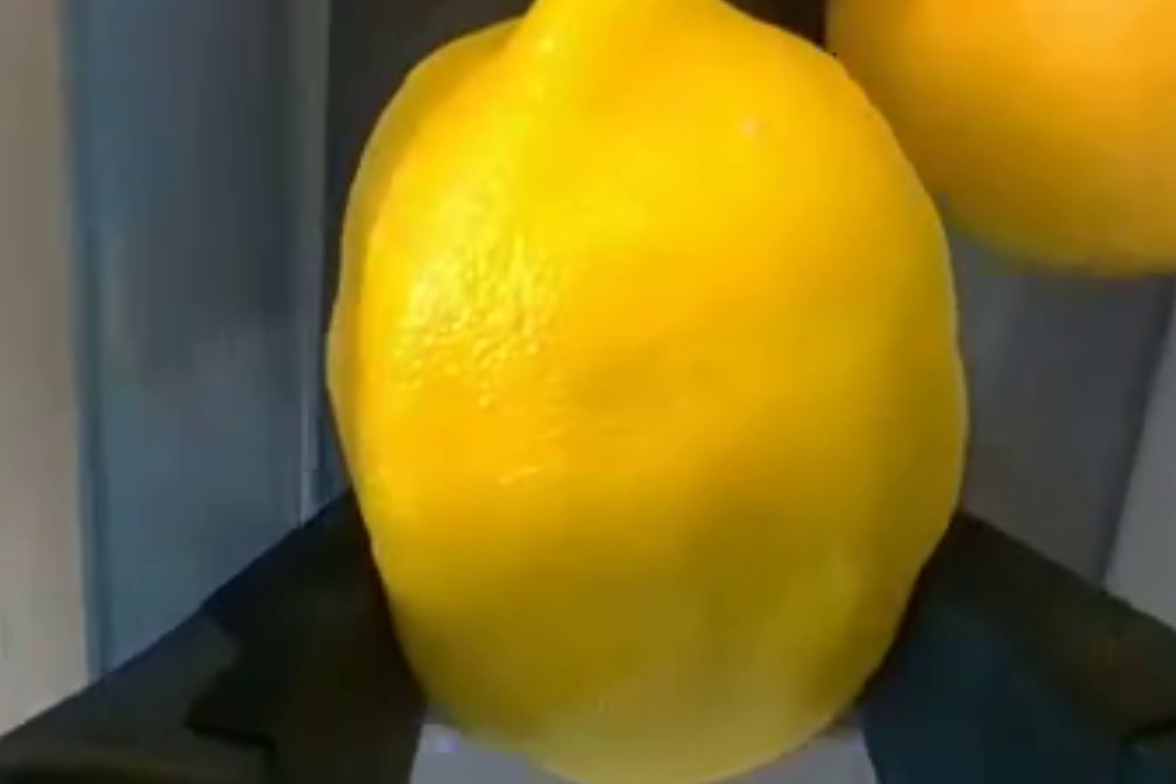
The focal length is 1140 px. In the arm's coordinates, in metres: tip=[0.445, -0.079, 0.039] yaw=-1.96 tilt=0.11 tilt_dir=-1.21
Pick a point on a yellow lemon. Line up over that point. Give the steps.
Yellow lemon: pixel (642, 355)
Going straight down, the gripper lands at: (641, 526)
Offset right in the picture ≈ -0.006 m
Offset up in the picture ≈ 0.027 m
Picture right, in the arm's axes = (cos(yaw), sin(yaw)) = (cos(-1.96), sin(-1.96)) = (-0.379, -0.925)
Picture up, in the arm's axes = (-sin(yaw), cos(yaw)) = (0.925, -0.379)
Move = offset right × picture right + offset up × picture up = -0.006 × (-0.379, -0.925) + 0.027 × (0.925, -0.379) = (0.027, -0.005) m
New position = tip + move = (0.445, -0.079) + (0.027, -0.005) = (0.472, -0.084) m
Length of the move = √(0.027² + (-0.005)²) = 0.027 m
Lined up already (within 0.02 m)? 0.027 ≥ 0.02, so no
